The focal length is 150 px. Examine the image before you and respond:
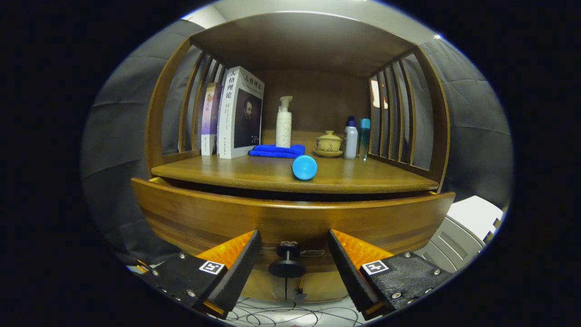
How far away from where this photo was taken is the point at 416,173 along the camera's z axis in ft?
0.783

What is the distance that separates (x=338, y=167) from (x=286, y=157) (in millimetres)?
140

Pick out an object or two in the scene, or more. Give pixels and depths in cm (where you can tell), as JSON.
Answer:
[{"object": "saucer", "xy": [328, 154], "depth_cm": 40.1}, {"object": "drawer knob", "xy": [287, 264]}, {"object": "floor", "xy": [281, 315]}]

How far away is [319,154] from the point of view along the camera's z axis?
417 millimetres

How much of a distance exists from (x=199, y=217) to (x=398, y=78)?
528 mm

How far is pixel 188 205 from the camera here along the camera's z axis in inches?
5.33

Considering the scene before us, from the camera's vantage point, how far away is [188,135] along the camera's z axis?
0.295m

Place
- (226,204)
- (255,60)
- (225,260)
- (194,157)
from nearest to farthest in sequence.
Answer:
1. (225,260)
2. (226,204)
3. (194,157)
4. (255,60)

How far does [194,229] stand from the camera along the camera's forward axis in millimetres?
143

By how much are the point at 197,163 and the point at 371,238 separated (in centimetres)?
33.4

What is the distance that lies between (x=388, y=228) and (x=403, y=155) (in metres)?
0.257

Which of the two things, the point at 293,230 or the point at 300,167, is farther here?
the point at 300,167

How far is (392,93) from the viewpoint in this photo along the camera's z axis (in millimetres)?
304

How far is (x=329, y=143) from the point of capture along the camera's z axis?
392 mm

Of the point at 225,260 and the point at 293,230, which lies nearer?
the point at 225,260

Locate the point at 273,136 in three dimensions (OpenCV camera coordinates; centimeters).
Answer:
(-7.8, -13.6, 51.7)

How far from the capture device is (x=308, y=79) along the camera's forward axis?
46.1 cm

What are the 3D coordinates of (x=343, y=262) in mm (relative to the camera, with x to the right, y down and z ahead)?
(37, 80, 86)
